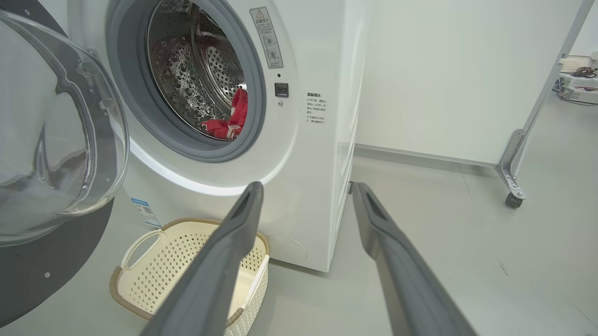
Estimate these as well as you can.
| Euclidean distance the machine seen at <308, 154> to the spot at <545, 122> | 1736 mm. |
| basket position in the image | <140, 285> |
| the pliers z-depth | Can't see any pliers. |
| camera-to-spot at <209, 179> distance | 496 mm. |
| the spot at <467, 53> camera distance | 667 mm. |
